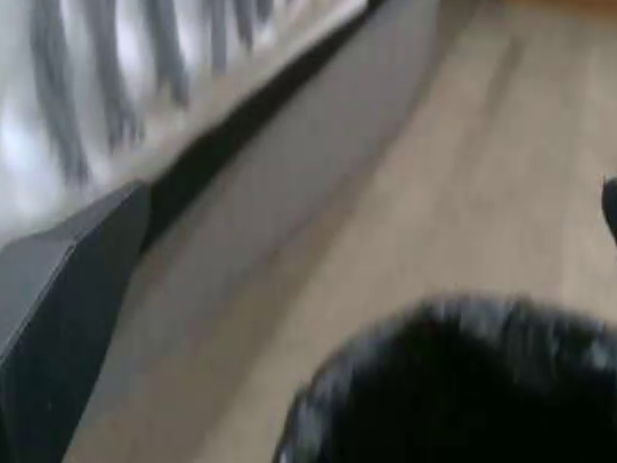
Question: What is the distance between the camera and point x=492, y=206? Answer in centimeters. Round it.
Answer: 88 centimeters

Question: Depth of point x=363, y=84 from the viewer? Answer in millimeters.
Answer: 867 millimeters

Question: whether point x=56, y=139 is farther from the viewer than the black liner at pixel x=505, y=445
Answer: no

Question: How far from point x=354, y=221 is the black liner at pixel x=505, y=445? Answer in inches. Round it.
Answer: 21 inches

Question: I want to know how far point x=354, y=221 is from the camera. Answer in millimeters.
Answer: 852 millimeters

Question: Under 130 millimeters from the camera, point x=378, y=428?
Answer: no

